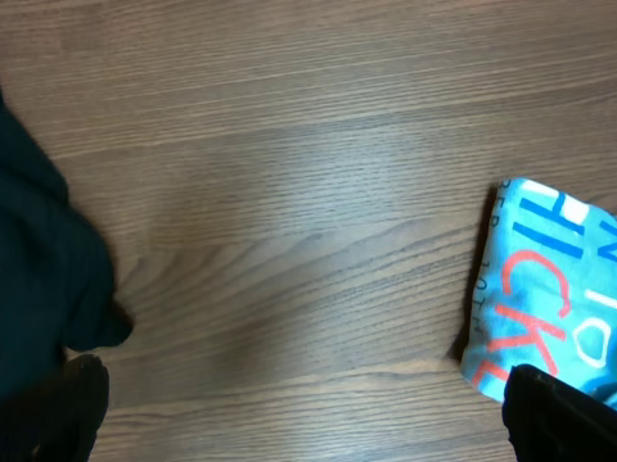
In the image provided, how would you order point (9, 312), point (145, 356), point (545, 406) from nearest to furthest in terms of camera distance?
point (545, 406), point (9, 312), point (145, 356)

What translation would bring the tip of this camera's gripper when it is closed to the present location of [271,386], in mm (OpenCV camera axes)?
(-30, 97, 255)

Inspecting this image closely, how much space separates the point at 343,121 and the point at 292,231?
0.336ft

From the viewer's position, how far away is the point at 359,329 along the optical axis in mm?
354

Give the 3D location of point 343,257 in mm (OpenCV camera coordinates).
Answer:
(30, 22, 353)

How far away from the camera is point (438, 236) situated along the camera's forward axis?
0.358 metres

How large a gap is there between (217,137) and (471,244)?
0.233 meters

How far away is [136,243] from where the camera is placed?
34.2cm

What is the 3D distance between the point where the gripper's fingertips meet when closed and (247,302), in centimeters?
25.9

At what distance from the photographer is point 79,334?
1.057 ft

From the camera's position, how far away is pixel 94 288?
12.74 inches

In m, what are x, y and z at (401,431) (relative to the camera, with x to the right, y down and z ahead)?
(0.080, 0.173, 0.357)

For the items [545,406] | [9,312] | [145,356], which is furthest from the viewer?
[145,356]

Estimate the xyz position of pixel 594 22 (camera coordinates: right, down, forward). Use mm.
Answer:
(252, -184, 364)

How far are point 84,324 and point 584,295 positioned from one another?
1.266ft

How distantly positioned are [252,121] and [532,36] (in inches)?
10.02

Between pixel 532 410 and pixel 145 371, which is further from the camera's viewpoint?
pixel 145 371

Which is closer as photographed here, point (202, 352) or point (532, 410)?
point (532, 410)

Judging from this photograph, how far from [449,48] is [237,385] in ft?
1.111

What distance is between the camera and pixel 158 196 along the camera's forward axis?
343 millimetres

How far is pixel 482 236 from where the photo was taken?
360 mm

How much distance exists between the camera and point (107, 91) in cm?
33.9

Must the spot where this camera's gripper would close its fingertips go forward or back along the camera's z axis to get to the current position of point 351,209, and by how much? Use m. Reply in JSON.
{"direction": "forward", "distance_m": 0.258}

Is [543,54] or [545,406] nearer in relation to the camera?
[545,406]

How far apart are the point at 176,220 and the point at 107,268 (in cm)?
6.5

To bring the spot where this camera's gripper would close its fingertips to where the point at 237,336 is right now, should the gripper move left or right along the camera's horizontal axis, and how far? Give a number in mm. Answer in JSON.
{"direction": "left", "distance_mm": 59}

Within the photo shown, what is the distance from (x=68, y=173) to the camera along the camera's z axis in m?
0.338
